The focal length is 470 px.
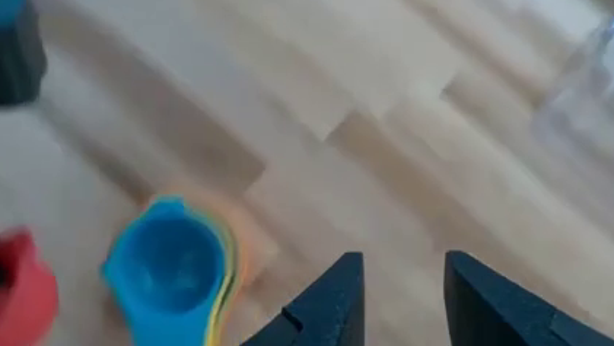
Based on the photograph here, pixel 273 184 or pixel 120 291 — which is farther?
pixel 273 184

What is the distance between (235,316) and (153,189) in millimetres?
113

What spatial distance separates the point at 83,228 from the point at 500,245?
31.8 centimetres

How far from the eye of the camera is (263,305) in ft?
1.17

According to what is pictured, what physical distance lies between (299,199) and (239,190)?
0.05 meters

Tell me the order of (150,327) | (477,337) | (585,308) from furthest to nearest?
(585,308) > (150,327) > (477,337)

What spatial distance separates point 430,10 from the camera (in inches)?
15.50

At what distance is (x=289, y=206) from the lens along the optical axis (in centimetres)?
36.8

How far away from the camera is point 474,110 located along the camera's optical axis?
0.38 metres

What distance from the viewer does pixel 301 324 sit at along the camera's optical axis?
0.07m

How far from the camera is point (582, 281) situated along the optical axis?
1.172 ft

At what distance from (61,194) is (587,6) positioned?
45.7 cm

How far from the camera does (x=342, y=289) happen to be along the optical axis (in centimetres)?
8.2

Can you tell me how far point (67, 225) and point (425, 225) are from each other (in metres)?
0.27

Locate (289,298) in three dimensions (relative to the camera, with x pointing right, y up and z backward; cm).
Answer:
(-1.2, -9.5, -35.7)

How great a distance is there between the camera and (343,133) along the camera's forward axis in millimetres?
377

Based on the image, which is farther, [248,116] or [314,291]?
[248,116]

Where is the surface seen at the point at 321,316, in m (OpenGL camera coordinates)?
(0.002, -0.022, -0.072)

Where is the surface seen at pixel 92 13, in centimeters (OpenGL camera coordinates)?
(-16.5, 12.3, -39.3)

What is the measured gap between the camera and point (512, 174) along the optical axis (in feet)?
1.22

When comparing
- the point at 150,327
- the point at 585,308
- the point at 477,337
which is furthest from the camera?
the point at 585,308

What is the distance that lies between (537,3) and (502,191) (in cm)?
17.0
